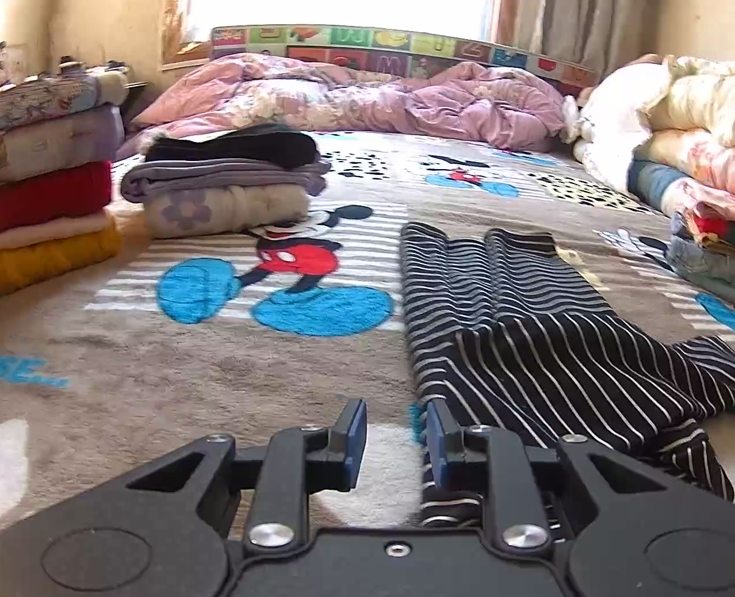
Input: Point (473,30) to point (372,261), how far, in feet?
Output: About 5.7 feet.
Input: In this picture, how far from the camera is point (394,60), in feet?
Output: About 5.3 feet.
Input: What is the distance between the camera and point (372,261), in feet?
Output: About 1.4 feet.
